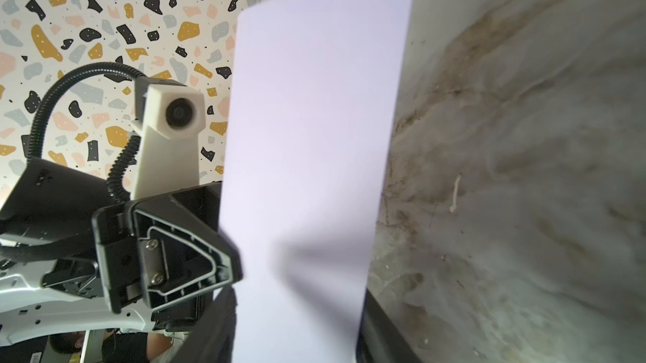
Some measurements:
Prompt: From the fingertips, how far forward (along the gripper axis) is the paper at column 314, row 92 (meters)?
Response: Estimated 0.012 m.

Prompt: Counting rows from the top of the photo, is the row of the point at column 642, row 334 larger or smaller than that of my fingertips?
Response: The row number is larger for the point at column 642, row 334.

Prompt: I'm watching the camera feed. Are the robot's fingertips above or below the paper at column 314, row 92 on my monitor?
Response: The robot's fingertips appear below the paper at column 314, row 92 in the picture.

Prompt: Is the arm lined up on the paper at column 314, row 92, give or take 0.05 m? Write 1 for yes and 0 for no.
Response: 0

